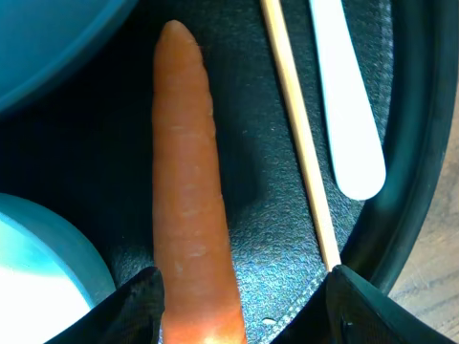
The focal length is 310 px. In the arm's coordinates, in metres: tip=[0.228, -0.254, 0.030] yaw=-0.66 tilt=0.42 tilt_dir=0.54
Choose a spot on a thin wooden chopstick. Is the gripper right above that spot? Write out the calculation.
Thin wooden chopstick: at (330, 249)
Spot straight below the gripper: (230, 247)
Error right in the picture: about 0.043 m
Error up in the picture: about -0.001 m
Picture right, in the arm's axes = (cos(yaw), sin(yaw)) = (cos(-0.66), sin(-0.66)) = (0.790, -0.613)
Picture up, in the arm's axes = (-sin(yaw), cos(yaw)) = (0.613, 0.790)
Move = error right * picture right + error up * picture up = 0.043 * (0.790, -0.613) + (-0.001) * (0.613, 0.790) = (0.033, -0.027) m
Goal = tip + move = (0.228, -0.254) + (0.033, -0.027) = (0.261, -0.281) m
Length of the move = sqrt(0.033^2 + (-0.027)^2) = 0.043 m
Lined up (within 0.02 m)? 0.043 >= 0.02, so no
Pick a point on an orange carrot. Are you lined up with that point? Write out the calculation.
Orange carrot: at (187, 153)
Spot straight below the gripper: (230, 247)
Error right in the picture: about -0.016 m
Error up in the picture: about 0.039 m
Picture right, in the arm's axes = (cos(yaw), sin(yaw)) = (cos(-0.66), sin(-0.66)) = (0.790, -0.613)
Picture up, in the arm's axes = (-sin(yaw), cos(yaw)) = (0.613, 0.790)
Move = error right * picture right + error up * picture up = -0.016 * (0.790, -0.613) + 0.039 * (0.613, 0.790) = (0.011, 0.041) m
Goal = tip + move = (0.228, -0.254) + (0.011, 0.041) = (0.239, -0.213) m
Length of the move = sqrt(0.011^2 + 0.041^2) = 0.042 m
Lined up (within 0.02 m)? 0.042 >= 0.02, so no
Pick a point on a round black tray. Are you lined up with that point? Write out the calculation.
Round black tray: at (62, 156)
Spot straight below the gripper: (230, 247)
Error right in the picture: about -0.064 m
Error up in the picture: about 0.038 m
Picture right, in the arm's axes = (cos(yaw), sin(yaw)) = (cos(-0.66), sin(-0.66)) = (0.790, -0.613)
Picture up, in the arm's axes = (-sin(yaw), cos(yaw)) = (0.613, 0.790)
Move = error right * picture right + error up * picture up = -0.064 * (0.790, -0.613) + 0.038 * (0.613, 0.790) = (-0.027, 0.069) m
Goal = tip + move = (0.228, -0.254) + (-0.027, 0.069) = (0.201, -0.185) m
Length of the move = sqrt((-0.027)^2 + 0.069^2) = 0.074 m
Lined up (within 0.02 m)? 0.074 >= 0.02, so no
